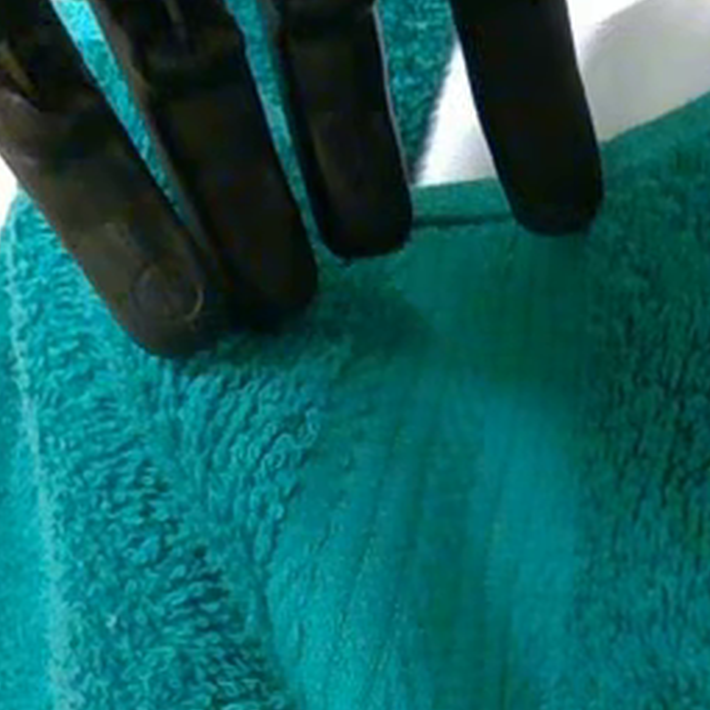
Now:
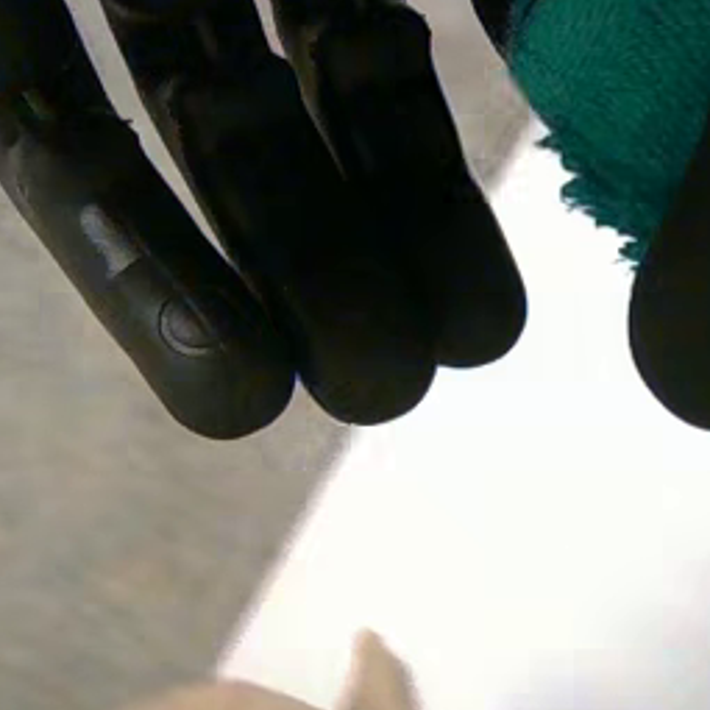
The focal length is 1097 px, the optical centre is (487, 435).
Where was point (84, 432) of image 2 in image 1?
out of view
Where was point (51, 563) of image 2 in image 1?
out of view
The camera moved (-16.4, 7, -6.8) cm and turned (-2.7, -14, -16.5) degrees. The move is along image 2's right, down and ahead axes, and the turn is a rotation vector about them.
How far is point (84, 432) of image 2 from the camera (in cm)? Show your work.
Same point in image 1: out of view, so can't triangulate
Estimated depth ~ 56.8 cm
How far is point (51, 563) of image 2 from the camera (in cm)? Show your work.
Same point in image 1: out of view, so can't triangulate
Estimated depth ~ 57.2 cm
